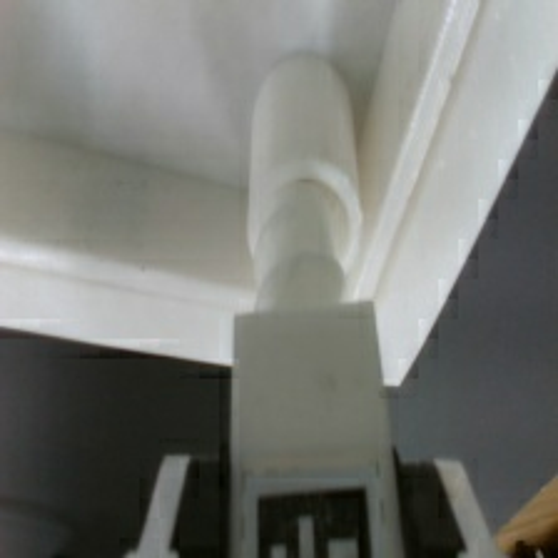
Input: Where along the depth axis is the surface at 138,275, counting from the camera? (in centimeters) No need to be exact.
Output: 13cm
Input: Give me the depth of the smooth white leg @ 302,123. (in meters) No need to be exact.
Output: 0.11m
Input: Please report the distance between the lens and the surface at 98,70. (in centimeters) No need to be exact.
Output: 12cm
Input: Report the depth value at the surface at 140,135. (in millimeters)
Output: 134mm
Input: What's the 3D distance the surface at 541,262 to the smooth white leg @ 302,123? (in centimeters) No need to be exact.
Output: 12cm
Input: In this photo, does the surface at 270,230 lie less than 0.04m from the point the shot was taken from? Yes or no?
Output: No
